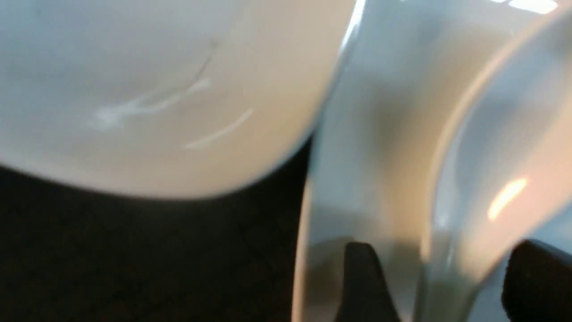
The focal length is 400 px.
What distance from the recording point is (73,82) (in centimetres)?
12.3

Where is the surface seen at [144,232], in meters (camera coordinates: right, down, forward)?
(-0.051, 0.022, 0.137)

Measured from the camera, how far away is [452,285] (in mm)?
121

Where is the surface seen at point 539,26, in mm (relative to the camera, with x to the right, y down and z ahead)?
(66, -39, 110)

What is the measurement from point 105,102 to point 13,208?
0.051 metres

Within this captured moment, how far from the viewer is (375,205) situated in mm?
120

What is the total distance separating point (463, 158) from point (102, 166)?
110 millimetres

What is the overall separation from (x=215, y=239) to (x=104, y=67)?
0.064 m

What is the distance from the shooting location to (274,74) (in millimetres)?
120

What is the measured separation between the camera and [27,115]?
12.6cm

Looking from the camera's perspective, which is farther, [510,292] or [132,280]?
[132,280]

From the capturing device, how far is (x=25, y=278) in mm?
144

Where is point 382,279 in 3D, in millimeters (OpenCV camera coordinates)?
(21, 26, 95)

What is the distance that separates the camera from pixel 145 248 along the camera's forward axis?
13.9cm

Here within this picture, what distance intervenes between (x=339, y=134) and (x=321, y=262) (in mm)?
39

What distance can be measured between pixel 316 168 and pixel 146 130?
0.177 ft

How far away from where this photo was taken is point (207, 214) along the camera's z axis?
0.442 feet

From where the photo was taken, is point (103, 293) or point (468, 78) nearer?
point (468, 78)

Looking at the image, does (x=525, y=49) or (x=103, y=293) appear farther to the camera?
(x=103, y=293)

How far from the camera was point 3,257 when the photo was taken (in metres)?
0.141

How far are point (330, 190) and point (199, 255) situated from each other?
0.052 meters
